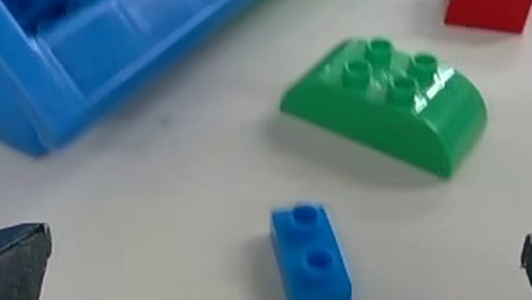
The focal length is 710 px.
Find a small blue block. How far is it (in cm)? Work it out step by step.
Position in the image: (315, 275)
Edges: (279, 269), (341, 253)
Size in pixels = sqrt((341 - 279)^2 + (269 - 253)^2) = 64 px
True size ≈ 1.7 cm
Depth = focal length * true size / size in pixels = 710 * 1.7 / 64 = 18.9 cm
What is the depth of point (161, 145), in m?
0.250
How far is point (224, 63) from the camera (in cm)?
28.7
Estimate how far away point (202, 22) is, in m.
0.244
